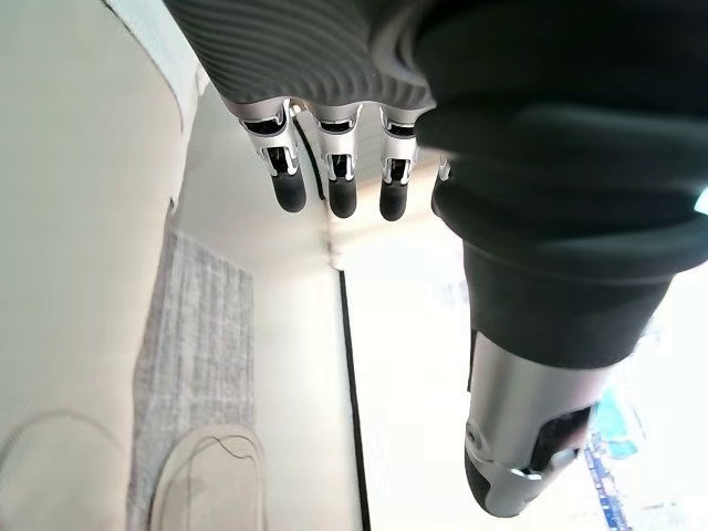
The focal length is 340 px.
Who's farther from the camera here, pixel (86, 259) or pixel (16, 209)? -> Pixel (86, 259).
depth from camera for pixel (18, 500)
Roughly is fine. -> Around 11 inches.
Between pixel (485, 299) and pixel (16, 209), what's the distance? Roughly is fine. -> Around 14 inches.
Is pixel (48, 448) nearer to the camera than pixel (485, 299), or the other way round? -> Pixel (485, 299).
Am I right that pixel (375, 460) is closer to the camera than pixel (47, 357), or not? Yes or no? -> No.
